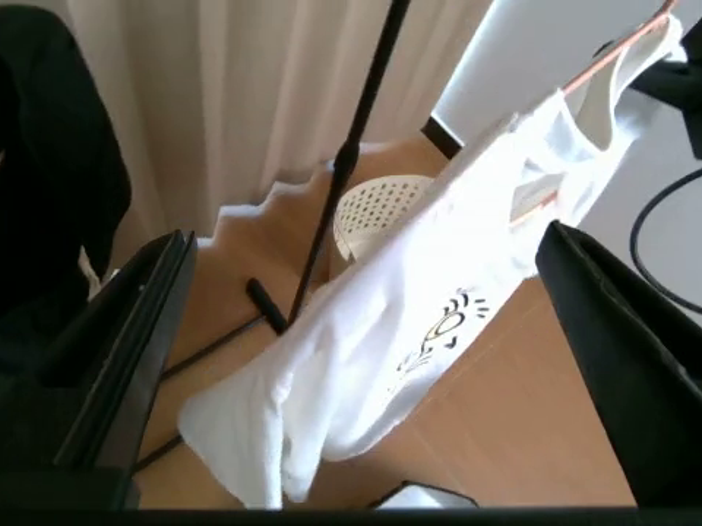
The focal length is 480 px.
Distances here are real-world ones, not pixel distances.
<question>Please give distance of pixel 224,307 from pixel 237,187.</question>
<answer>33.9 centimeters</answer>
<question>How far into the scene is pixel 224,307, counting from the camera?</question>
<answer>133.7 centimeters</answer>
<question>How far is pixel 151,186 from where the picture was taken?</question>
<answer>108.8 centimeters</answer>
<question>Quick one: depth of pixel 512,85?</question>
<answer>139.5 centimeters</answer>
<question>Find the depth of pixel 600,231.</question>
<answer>140.5 centimeters</answer>
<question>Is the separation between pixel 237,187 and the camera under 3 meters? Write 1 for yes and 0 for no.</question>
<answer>1</answer>
